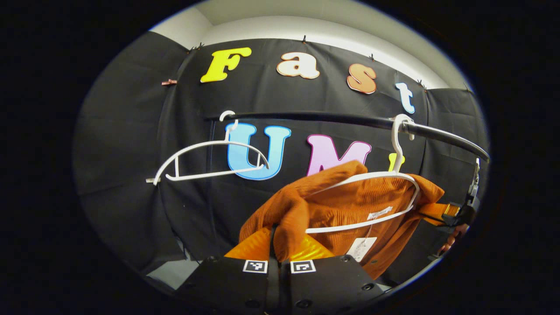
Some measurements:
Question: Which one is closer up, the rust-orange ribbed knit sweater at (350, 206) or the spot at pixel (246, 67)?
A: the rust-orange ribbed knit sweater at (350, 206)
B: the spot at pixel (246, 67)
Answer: A

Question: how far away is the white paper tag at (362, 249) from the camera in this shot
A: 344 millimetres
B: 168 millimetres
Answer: B

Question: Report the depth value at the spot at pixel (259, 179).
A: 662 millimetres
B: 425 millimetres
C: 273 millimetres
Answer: A

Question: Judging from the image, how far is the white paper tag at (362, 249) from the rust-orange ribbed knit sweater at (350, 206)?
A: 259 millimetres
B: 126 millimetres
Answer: B

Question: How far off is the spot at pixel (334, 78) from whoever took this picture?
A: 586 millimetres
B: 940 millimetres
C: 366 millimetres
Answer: A

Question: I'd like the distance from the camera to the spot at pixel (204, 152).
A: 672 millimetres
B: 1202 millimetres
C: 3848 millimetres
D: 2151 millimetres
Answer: A

